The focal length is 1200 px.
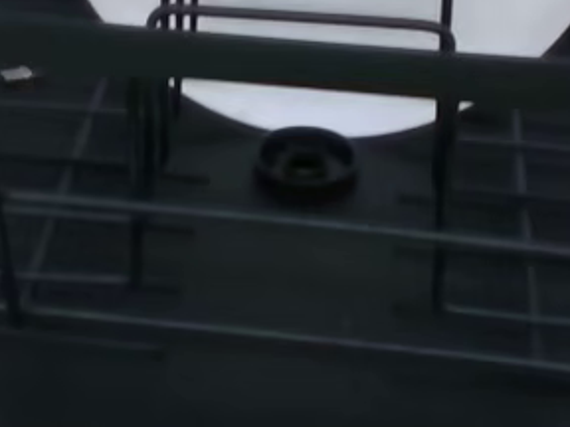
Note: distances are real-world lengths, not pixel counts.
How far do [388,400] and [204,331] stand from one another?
0.061m

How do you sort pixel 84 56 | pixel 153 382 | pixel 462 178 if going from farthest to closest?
pixel 462 178, pixel 153 382, pixel 84 56

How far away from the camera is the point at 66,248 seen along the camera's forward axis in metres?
0.401

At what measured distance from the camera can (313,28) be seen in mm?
416

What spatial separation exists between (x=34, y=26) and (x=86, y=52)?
0.013m

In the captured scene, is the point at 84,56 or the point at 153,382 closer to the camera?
the point at 84,56

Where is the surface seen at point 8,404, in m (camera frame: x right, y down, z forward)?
(-0.081, 0.056, 0.347)

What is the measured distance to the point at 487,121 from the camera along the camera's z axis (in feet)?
1.545

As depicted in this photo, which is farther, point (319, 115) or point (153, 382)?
point (319, 115)

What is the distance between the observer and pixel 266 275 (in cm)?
39.8

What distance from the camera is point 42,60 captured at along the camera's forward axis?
0.279 metres

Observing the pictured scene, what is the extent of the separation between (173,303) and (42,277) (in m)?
0.043

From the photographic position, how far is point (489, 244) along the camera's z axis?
360mm

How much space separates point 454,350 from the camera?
1.226 ft

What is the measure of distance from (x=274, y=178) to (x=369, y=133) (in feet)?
0.137

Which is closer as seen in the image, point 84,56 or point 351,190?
point 84,56

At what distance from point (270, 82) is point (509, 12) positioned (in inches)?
6.03

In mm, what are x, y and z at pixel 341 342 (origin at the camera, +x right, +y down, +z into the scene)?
(18, 40, 371)

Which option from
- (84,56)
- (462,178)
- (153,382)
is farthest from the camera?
(462,178)

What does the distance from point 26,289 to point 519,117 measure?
20.4 centimetres

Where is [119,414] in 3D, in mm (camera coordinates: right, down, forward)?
(-48, 59, 348)

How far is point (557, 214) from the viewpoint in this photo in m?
0.430

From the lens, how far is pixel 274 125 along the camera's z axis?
449 mm
